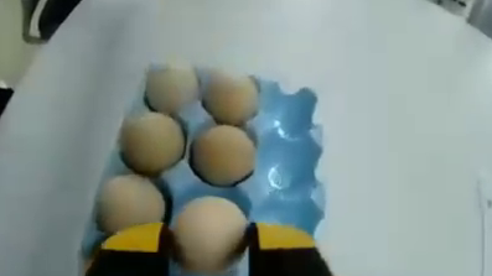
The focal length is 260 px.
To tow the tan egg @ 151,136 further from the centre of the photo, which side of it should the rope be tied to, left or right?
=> Left.
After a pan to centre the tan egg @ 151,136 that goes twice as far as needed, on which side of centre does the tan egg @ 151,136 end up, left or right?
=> Right.
